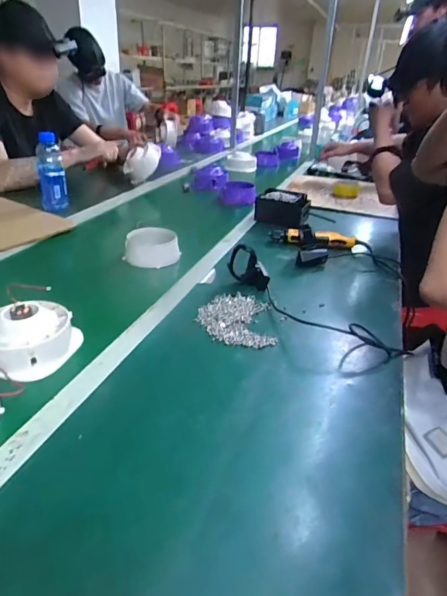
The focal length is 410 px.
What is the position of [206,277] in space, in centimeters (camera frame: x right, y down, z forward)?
(-3.5, -4.3, 84.8)

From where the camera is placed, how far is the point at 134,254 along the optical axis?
2.943 feet

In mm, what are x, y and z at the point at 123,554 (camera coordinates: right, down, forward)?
(-97, 248, 392)

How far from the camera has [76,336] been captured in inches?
25.62

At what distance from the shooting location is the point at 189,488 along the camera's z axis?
0.437 m

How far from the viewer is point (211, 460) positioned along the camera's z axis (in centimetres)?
45.5

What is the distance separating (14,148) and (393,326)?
1.413 m

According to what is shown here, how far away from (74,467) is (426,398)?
23.91 inches

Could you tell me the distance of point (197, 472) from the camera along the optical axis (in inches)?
17.62

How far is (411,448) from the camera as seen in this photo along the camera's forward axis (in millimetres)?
700

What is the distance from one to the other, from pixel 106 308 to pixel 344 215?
782mm

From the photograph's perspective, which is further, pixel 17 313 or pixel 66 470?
pixel 17 313

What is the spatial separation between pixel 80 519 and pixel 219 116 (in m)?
2.065

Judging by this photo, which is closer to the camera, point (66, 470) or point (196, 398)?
point (66, 470)

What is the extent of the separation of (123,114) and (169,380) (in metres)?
1.969

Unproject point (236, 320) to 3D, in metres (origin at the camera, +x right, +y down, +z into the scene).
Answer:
(0.022, 0.039, 0.705)

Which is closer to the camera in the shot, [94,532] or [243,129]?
[94,532]

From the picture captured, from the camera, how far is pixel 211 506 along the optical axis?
1.394 feet

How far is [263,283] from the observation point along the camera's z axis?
0.808 meters

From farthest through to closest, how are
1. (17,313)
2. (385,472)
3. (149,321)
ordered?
(149,321) → (17,313) → (385,472)

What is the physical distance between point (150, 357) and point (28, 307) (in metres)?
0.194

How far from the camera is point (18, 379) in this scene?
56.6 cm

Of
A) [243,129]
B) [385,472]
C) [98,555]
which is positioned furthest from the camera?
[243,129]
